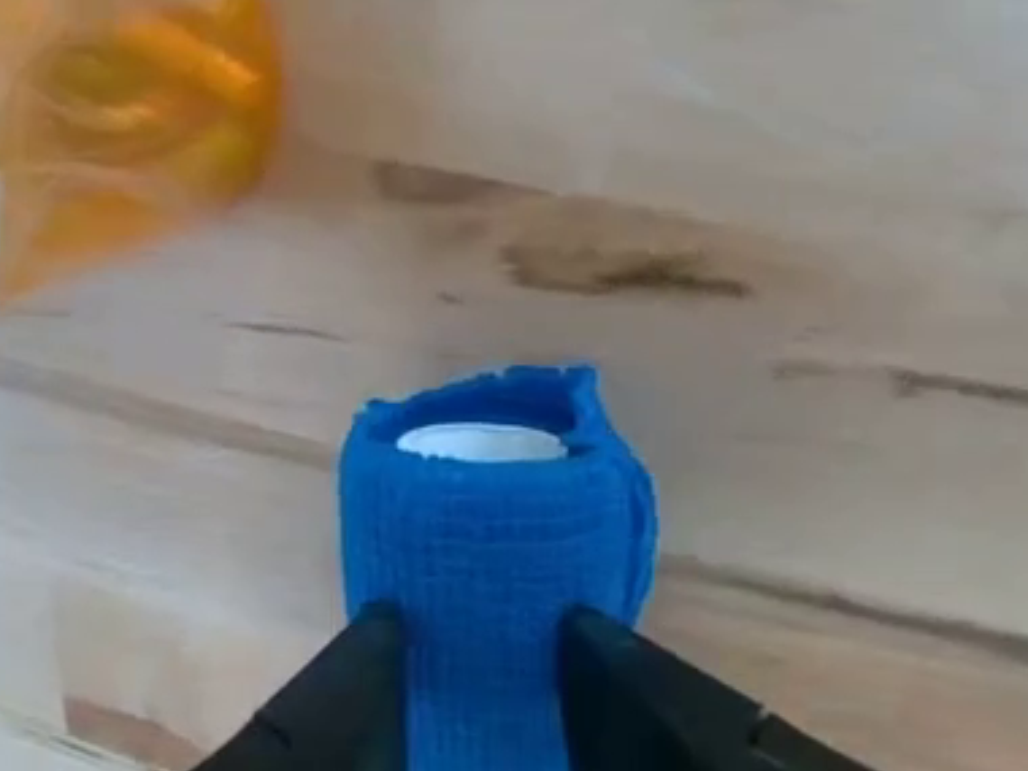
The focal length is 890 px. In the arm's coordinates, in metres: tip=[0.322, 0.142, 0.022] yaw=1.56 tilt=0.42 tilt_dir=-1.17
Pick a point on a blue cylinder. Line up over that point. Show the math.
Blue cylinder: at (493, 582)
Spot straight below the gripper: (499, 639)
Offset right in the image: about 0.000 m
Offset up in the image: about 0.010 m
Image right, in the arm's axes = (cos(yaw), sin(yaw)) = (cos(1.56), sin(1.56)) = (0.011, 1.000)
Image up, in the arm's axes = (-sin(yaw), cos(yaw)) = (-1.000, 0.011)
Move = offset right * image right + offset up * image up = 0.000 * (0.011, 1.000) + 0.010 * (-1.000, 0.011) = (-0.010, 0.000) m
Goal = tip + move = (0.322, 0.142) + (-0.010, 0.000) = (0.312, 0.142) m
Distance to move = sqrt((-0.010)^2 + 0.000^2) = 0.010 m
Already lined up (within 0.02 m)? 0.010 < 0.02, so yes
